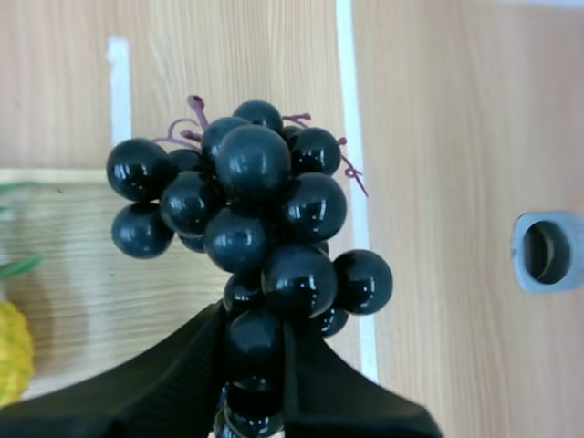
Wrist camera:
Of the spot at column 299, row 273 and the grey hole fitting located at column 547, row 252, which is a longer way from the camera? The grey hole fitting located at column 547, row 252
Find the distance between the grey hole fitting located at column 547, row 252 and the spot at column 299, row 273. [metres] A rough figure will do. 0.30 m
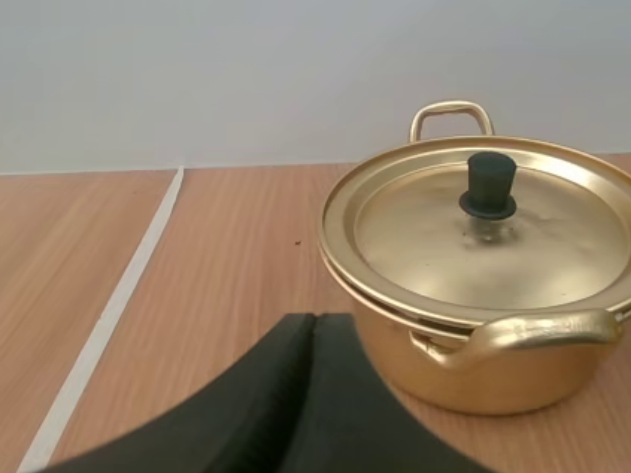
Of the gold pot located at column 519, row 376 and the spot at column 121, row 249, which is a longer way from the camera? The spot at column 121, row 249
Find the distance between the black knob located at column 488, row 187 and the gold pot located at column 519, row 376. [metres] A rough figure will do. 0.09 m
